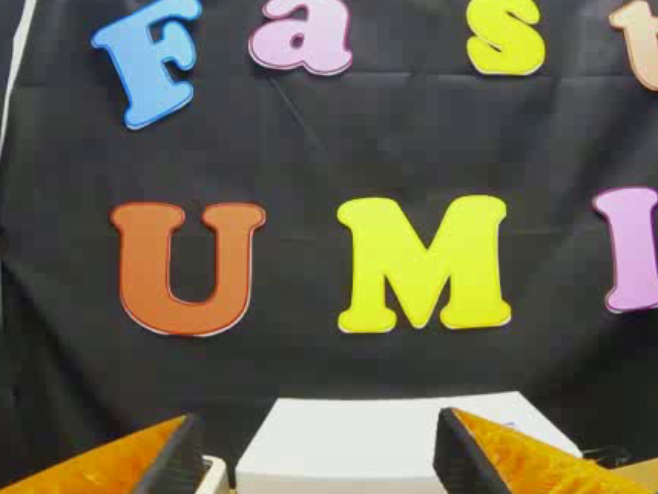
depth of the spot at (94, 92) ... 92.5 cm
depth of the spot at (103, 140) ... 92.0 cm
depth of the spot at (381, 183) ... 92.5 cm
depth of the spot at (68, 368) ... 87.3 cm
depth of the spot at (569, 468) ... 10.6 cm
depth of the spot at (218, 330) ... 89.0 cm
